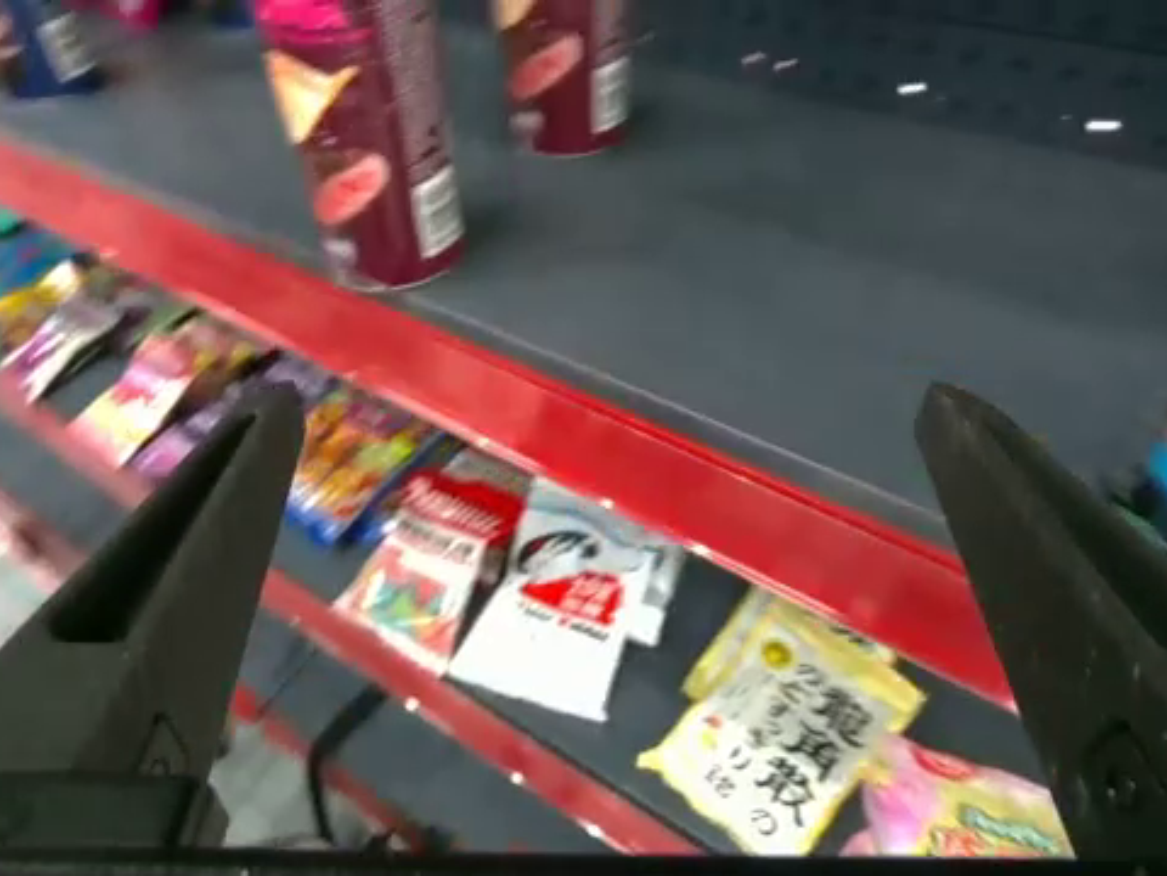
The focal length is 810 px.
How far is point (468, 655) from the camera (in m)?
0.694
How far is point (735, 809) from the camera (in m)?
0.589
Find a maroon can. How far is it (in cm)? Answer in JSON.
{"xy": [356, 47], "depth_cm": 28.3}
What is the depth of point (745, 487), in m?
0.280
